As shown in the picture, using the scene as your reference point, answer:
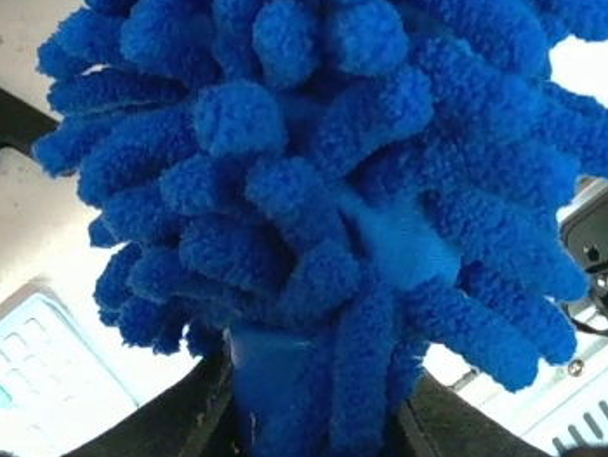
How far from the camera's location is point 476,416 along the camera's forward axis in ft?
0.304

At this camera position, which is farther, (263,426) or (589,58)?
(589,58)

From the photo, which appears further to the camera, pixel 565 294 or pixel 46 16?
pixel 46 16

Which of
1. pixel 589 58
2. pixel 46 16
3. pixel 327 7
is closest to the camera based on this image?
pixel 327 7

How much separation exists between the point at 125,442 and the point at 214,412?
0.048ft

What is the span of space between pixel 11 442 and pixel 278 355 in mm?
270

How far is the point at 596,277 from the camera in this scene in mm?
353

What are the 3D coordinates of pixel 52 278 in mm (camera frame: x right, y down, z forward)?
(-121, 24, 329)

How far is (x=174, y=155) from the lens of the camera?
0.095 m

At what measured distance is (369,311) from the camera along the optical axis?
92 millimetres

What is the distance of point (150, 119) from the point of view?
97 millimetres

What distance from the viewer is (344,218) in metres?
0.091

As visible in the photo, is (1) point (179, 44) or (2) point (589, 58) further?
(2) point (589, 58)

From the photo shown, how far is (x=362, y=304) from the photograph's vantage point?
3.63 inches

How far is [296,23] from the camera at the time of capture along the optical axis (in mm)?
82

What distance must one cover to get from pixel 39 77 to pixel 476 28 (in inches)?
11.30

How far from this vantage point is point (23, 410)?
12.49 inches

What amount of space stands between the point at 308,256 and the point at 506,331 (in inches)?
1.17

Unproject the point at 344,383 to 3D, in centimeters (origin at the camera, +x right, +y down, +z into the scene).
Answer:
(0.6, 2.1, 9.3)

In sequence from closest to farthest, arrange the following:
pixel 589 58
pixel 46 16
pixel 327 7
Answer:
pixel 327 7, pixel 46 16, pixel 589 58

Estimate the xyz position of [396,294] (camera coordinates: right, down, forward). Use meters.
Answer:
(0.013, 0.009, 0.094)

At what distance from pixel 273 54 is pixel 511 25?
0.094 ft
